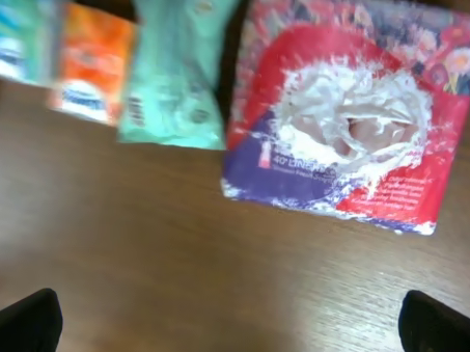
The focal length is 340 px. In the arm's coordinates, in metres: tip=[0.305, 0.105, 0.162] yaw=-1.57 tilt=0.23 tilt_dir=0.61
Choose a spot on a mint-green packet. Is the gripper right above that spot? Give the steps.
Mint-green packet: at (22, 32)
Where the gripper would land: (252, 196)
Gap right in the image ≈ -0.163 m
Gap up in the image ≈ 0.105 m
Image right, in the arm's axes = (cos(yaw), sin(yaw)) = (cos(-1.57), sin(-1.57)) = (0.001, -1.000)
Image up, in the arm's axes = (-sin(yaw), cos(yaw)) = (1.000, 0.001)
Move = gap right * image right + gap up * image up = -0.163 * (0.001, -1.000) + 0.105 * (1.000, 0.001) = (0.105, 0.163) m
Target = tip + move = (0.305, 0.105) + (0.105, 0.163) = (0.410, 0.268) m
Distance to move = sqrt(0.105^2 + 0.163^2) = 0.194 m
Lined up (within 0.02 m)? 0.194 >= 0.02, so no
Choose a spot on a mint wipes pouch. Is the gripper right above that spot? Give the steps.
Mint wipes pouch: at (171, 117)
Where the gripper would land: (252, 196)
Gap right in the image ≈ -0.055 m
Gap up in the image ≈ 0.047 m
Image right, in the arm's axes = (cos(yaw), sin(yaw)) = (cos(-1.57), sin(-1.57)) = (0.001, -1.000)
Image up, in the arm's axes = (-sin(yaw), cos(yaw)) = (1.000, 0.001)
Move = gap right * image right + gap up * image up = -0.055 * (0.001, -1.000) + 0.047 * (1.000, 0.001) = (0.047, 0.055) m
Target = tip + move = (0.305, 0.105) + (0.047, 0.055) = (0.352, 0.160) m
Distance to move = sqrt(0.047^2 + 0.055^2) = 0.072 m
Lined up (within 0.02 m)? 0.072 >= 0.02, so no
